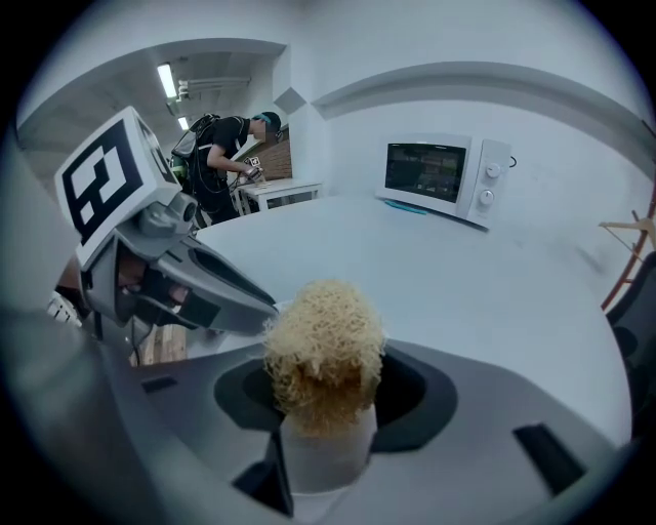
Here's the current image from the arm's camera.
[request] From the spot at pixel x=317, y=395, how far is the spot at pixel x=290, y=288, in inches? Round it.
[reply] Approx. 5 in
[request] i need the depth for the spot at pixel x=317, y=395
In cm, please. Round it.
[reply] Approx. 7 cm
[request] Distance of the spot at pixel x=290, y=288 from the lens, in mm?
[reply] Approx. 191 mm
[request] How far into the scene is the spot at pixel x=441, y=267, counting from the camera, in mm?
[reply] Approx. 213 mm
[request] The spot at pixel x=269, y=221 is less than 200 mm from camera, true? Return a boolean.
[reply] False
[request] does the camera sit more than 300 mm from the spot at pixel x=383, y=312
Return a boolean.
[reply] False
